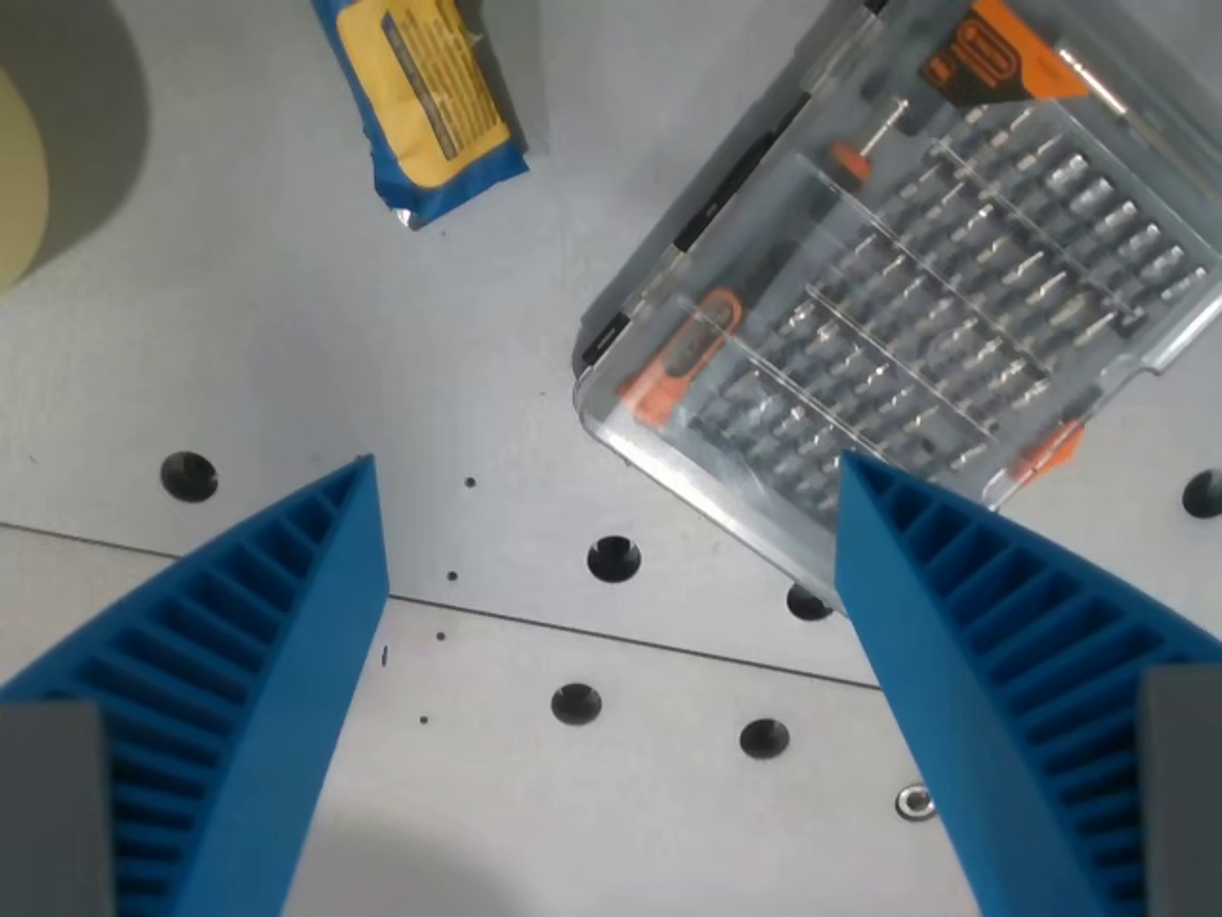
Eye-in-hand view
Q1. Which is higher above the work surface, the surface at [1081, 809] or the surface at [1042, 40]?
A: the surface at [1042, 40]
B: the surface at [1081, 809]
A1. B

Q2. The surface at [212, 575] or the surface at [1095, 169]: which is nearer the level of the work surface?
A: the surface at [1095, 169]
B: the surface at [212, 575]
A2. A

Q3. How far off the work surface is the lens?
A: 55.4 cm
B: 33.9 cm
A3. B

